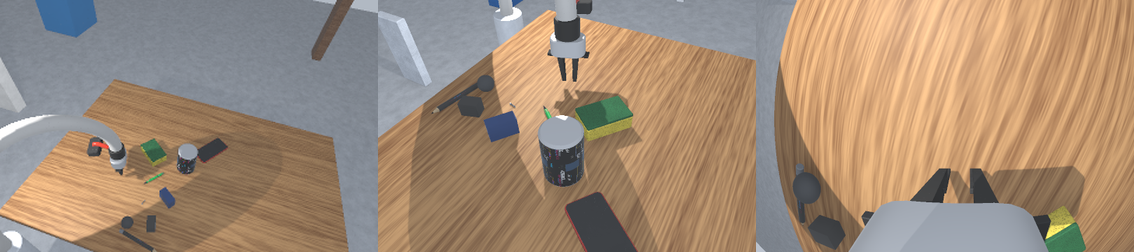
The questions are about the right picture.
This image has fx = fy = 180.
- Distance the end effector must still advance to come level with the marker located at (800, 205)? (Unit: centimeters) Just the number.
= 0.6
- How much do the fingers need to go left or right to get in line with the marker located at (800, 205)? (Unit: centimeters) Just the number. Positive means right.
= -24.7
